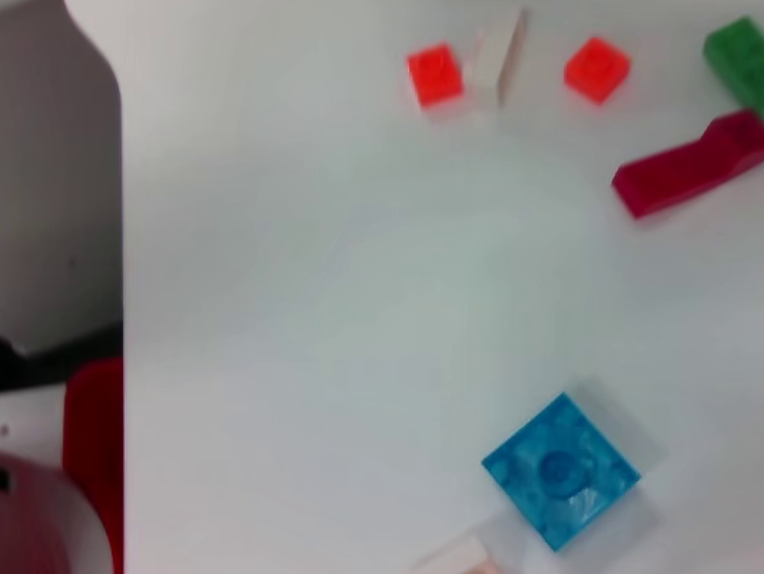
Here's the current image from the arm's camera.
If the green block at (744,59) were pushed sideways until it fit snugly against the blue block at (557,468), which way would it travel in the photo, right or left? left
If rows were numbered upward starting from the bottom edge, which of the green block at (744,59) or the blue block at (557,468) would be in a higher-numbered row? the green block
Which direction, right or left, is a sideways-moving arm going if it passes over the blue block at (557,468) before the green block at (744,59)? right
